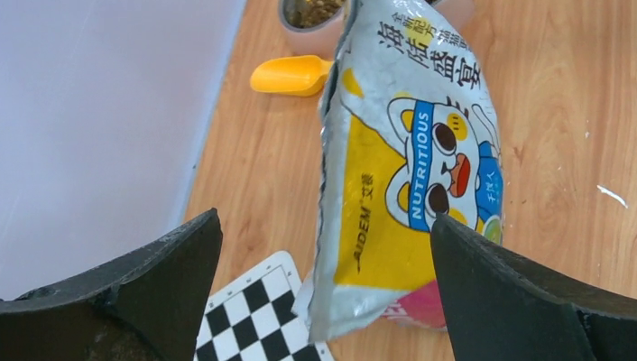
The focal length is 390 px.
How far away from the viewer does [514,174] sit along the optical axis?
1.450 feet

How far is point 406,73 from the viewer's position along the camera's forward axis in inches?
11.47

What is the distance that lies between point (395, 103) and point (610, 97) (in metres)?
0.302

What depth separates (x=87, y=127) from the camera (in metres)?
0.543

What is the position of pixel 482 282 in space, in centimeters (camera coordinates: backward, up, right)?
(-10.0, -2.6, 4.2)

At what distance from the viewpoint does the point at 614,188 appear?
0.392m

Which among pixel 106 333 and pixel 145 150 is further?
pixel 145 150

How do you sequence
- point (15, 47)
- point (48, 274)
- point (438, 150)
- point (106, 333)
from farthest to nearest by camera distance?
point (48, 274), point (15, 47), point (438, 150), point (106, 333)

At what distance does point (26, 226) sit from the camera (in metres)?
0.494

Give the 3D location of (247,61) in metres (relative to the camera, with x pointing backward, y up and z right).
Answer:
(-0.700, 0.213, -0.127)

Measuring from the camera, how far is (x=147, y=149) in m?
0.626

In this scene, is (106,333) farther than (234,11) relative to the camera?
No

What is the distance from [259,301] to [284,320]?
4.9cm

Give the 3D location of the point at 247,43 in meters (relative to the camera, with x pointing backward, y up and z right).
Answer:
(-0.713, 0.251, -0.129)

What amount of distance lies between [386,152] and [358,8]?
11.2cm

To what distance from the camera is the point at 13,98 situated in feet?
1.534

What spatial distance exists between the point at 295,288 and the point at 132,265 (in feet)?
1.506

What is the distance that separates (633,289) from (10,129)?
0.699 metres

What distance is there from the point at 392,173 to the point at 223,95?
1.708ft

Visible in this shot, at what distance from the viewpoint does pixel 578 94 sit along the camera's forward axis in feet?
1.414

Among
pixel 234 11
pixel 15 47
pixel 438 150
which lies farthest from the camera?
pixel 234 11

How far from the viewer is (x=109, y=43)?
1.824 ft

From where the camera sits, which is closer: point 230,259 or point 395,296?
point 395,296
